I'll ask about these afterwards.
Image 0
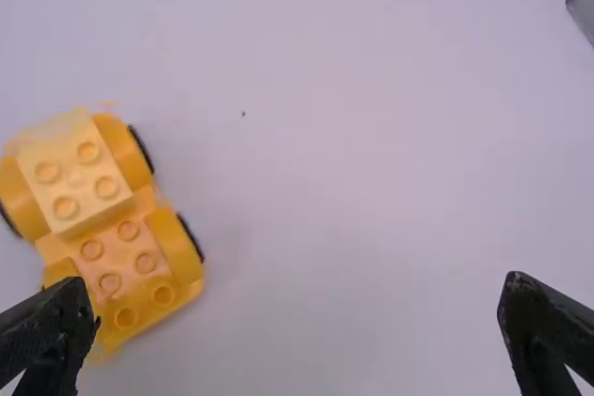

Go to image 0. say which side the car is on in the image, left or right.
left
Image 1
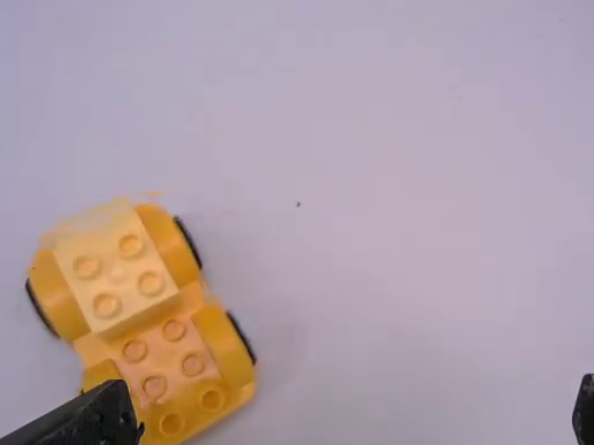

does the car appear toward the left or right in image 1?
left
